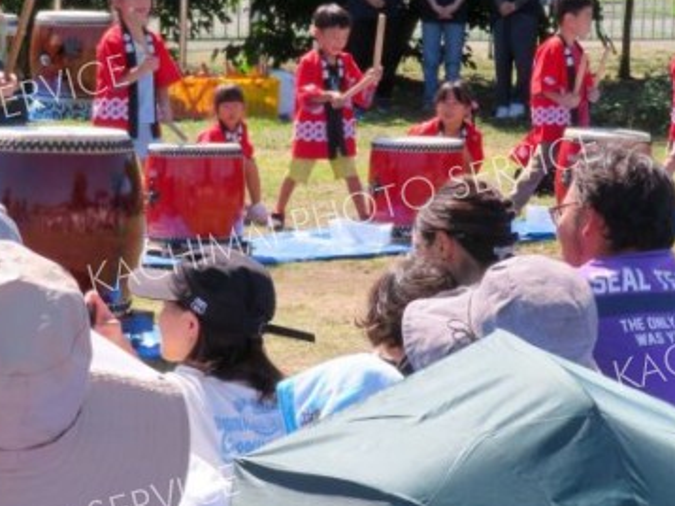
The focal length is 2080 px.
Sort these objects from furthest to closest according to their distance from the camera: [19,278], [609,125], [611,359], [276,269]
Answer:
[609,125]
[276,269]
[611,359]
[19,278]

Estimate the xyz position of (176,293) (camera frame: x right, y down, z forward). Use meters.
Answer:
(-0.33, 0.08, 4.30)

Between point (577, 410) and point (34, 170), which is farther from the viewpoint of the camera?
point (34, 170)

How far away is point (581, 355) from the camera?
3566 millimetres

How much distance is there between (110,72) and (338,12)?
1601 mm

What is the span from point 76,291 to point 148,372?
22 cm

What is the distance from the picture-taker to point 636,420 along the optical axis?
2356 millimetres

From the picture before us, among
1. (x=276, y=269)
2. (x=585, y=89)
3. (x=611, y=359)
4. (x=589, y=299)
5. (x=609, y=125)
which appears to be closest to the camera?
(x=589, y=299)

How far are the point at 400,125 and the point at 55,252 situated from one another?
8.01 metres

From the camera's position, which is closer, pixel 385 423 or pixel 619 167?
pixel 385 423

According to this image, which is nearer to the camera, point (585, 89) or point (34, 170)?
point (34, 170)

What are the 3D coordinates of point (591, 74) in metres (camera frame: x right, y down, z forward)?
(1.43, -1.00, 11.71)

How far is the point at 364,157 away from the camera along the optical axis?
13.7m

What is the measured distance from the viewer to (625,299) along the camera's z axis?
4304mm

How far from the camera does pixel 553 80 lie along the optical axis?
1144 centimetres

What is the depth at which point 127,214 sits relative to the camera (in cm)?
793

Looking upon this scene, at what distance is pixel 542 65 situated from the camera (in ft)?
37.7

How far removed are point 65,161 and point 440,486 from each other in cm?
570

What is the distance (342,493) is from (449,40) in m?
14.9

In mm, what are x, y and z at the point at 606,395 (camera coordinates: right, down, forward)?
(307, 163, 2374)

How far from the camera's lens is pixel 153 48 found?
9844 millimetres

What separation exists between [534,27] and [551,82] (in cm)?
538

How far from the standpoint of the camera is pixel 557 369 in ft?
7.76
